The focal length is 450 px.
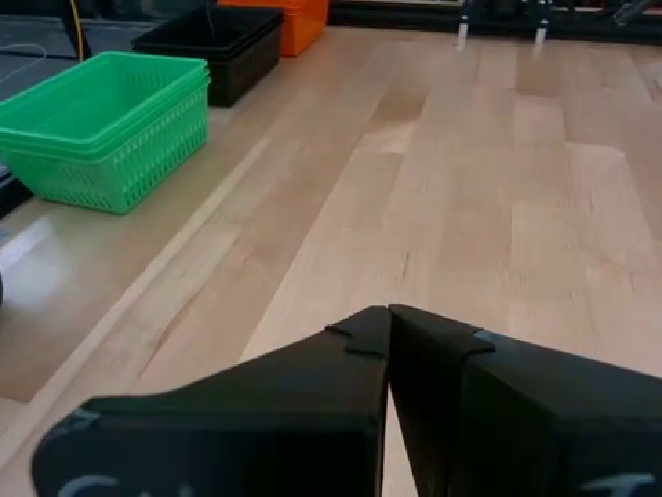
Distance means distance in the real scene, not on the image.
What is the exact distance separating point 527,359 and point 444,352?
0.013 metres

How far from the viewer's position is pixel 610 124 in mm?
436

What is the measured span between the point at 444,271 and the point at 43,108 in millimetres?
338

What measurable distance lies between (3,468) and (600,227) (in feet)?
1.248

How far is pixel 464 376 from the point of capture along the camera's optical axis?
62 mm

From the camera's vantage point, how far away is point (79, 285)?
0.974 feet

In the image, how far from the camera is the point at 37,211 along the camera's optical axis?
359mm

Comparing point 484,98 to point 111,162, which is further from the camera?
point 484,98

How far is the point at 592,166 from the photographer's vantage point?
0.380m

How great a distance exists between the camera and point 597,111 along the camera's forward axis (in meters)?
0.458

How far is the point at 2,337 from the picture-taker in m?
0.267

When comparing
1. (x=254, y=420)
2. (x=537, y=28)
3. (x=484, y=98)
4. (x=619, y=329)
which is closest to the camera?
(x=254, y=420)

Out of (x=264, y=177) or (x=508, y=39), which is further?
(x=508, y=39)

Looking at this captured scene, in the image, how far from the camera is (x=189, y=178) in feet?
1.280

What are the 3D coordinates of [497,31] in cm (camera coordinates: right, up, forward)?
(24.2, 31.6, 64.1)

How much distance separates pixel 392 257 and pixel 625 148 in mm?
268

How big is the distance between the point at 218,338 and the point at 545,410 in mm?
234

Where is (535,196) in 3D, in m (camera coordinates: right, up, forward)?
(0.162, 0.041, 0.348)

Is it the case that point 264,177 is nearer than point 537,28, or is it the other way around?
point 264,177

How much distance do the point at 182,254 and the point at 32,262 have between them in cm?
10.5

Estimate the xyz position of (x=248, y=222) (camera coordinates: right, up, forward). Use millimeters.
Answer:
(-62, 19, 339)

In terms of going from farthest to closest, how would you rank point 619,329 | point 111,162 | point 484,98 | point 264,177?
point 484,98, point 264,177, point 111,162, point 619,329

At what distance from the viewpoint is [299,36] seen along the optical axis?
595 millimetres
